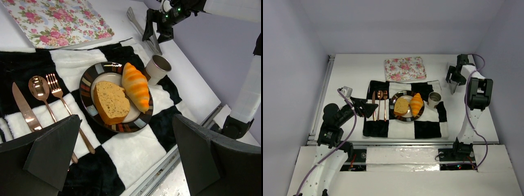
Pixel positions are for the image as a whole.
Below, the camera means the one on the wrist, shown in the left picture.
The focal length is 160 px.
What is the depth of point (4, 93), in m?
0.314
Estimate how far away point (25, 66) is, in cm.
36.3
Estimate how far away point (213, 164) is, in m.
0.074
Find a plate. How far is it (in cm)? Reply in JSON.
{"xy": [85, 88], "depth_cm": 40.4}
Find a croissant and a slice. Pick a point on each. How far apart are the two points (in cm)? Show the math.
Croissant: pixel (135, 85), depth ≈ 44.2 cm
Slice: pixel (112, 102), depth ≈ 40.5 cm
Offset across the image ≈ 7.5 cm
Depth offset = 44.2 - 40.5 = 3.7 cm
Total distance = sqrt(offset across the image^2 + depth offset^2) = sqrt(7.5^2 + 3.7^2) = 8.4 cm
